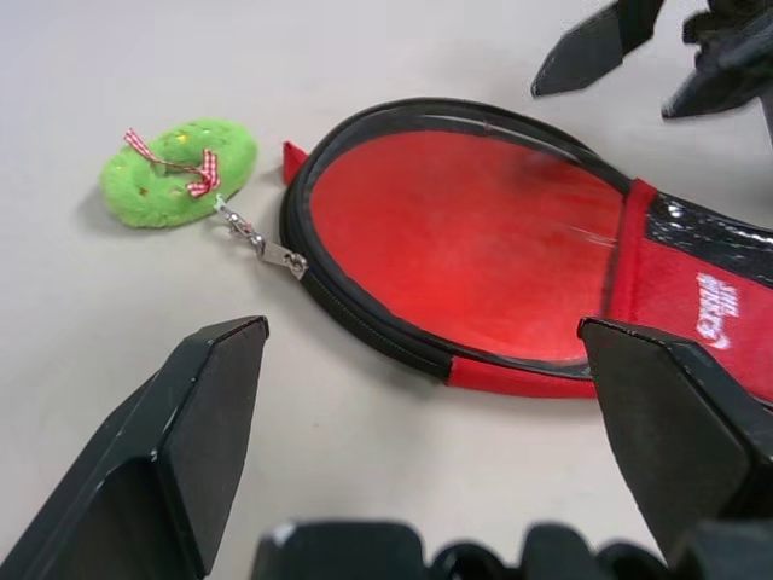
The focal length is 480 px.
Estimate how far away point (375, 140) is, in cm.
25.5
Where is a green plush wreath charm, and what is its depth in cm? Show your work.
Pixel: (149, 193)
Edge pixels: (102, 186), (254, 161)
Span in the image = √((254 - 102)² + (186 - 161)²) = 154 px
True span ≈ 7.1 cm
Distance = focal length × true span / span in the image = 480 × 7.1 / 154 = 22.1 cm
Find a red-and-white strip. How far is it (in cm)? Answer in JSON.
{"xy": [210, 180], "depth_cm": 22.1}
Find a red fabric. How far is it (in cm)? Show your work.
Pixel: (478, 236)
Edge pixels: (311, 196), (605, 276)
Span in the image = √((605 - 311)² + (276 - 196)²) = 305 px
True span ≈ 13.6 cm
Distance = focal length × true span / span in the image = 480 × 13.6 / 305 = 21.4 cm
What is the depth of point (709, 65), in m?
0.161
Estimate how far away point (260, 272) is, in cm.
21.1
